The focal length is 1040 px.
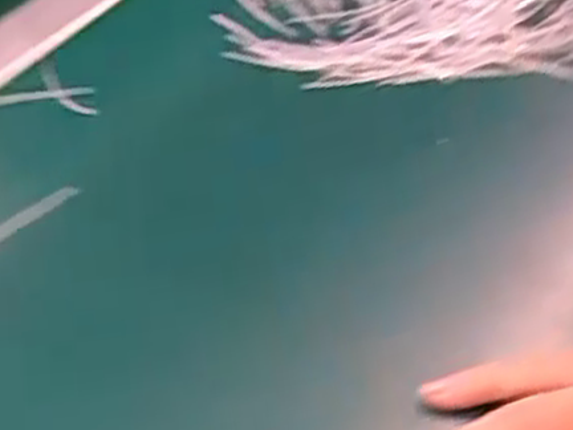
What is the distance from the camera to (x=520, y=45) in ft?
1.633

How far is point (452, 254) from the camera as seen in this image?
2.176 ft

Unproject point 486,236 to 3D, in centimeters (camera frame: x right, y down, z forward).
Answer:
(12.6, 1.3, 66.7)

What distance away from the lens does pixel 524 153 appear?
24.46 inches

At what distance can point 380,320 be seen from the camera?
0.672 meters

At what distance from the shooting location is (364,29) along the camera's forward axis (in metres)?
0.514

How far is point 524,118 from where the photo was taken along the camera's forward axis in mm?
594

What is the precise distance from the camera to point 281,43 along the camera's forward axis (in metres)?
0.506

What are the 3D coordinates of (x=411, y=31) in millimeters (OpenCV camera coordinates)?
(62, -91, 512)

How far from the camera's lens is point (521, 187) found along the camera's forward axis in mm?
652

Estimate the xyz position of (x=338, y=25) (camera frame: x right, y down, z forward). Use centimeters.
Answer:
(2.6, -9.4, 51.4)

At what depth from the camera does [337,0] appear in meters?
0.533
